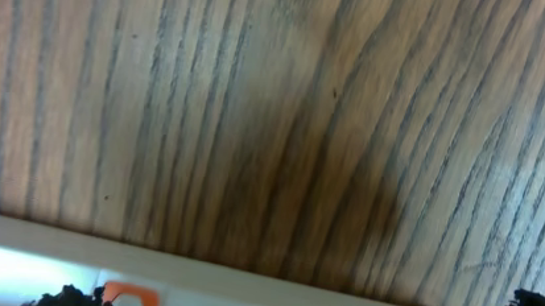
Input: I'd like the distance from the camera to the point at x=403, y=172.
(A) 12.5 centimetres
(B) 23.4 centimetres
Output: A
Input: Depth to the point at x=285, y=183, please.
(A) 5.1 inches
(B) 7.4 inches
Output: A
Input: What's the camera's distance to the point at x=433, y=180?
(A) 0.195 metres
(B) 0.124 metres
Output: B
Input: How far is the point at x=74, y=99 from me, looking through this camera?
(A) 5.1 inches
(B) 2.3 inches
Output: A
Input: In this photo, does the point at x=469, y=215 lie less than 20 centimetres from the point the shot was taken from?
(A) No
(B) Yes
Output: B
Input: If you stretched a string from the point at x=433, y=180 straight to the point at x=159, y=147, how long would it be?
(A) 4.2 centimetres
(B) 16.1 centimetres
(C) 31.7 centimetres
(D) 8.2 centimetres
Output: D
